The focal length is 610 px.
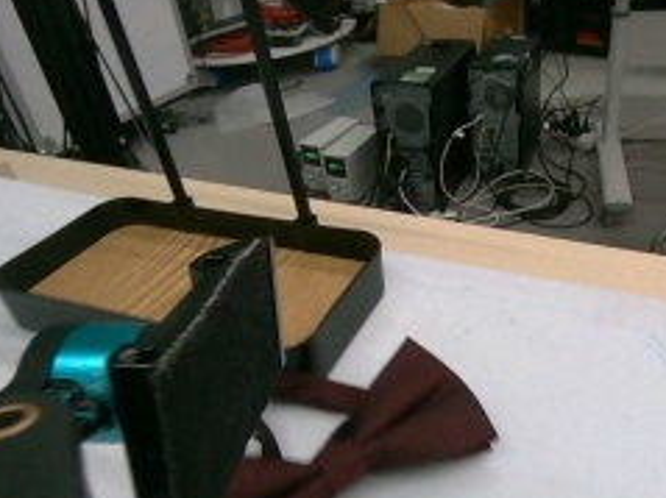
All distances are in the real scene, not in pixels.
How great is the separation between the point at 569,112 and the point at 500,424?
1.902 meters

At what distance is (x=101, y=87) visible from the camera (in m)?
1.351

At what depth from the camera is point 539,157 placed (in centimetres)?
181.2

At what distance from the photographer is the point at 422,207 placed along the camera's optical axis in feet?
5.388

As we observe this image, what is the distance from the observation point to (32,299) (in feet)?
1.092

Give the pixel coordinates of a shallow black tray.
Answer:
(349, 282)

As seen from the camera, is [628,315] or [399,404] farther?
[628,315]

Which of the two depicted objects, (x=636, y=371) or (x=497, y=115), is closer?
(x=636, y=371)

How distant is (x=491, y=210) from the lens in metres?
1.594

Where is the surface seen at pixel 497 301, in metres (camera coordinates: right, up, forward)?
(0.087, -0.028, 0.310)

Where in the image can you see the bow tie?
(358,452)

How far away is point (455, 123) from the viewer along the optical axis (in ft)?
5.369

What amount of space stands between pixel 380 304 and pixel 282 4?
2.883m

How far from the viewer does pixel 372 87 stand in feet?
5.078

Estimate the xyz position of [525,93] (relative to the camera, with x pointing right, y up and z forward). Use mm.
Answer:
(534, 434, 1617)

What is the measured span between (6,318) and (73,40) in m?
1.057

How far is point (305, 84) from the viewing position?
2.711 metres

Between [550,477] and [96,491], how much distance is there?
0.591 feet

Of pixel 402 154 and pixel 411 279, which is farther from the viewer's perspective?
pixel 402 154
